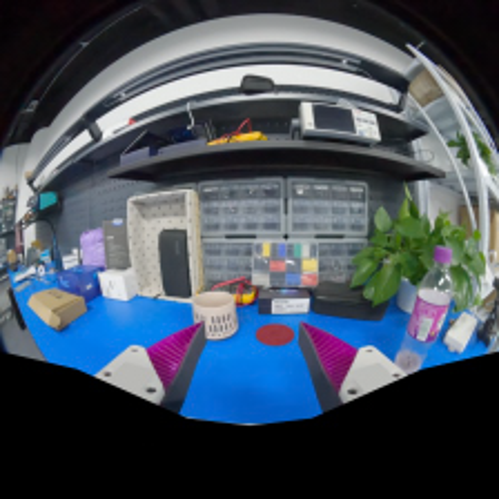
Operator: What's the minimum gripper opening that fits around the white cup in m? Answer in a sentence.
Robot: The white cup has a width of 0.09 m.
Operator: Which is the far one, the blue table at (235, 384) or the white cup? Answer in a sentence.
Robot: Out of the blue table and the white cup, the one further from the camera is the white cup.
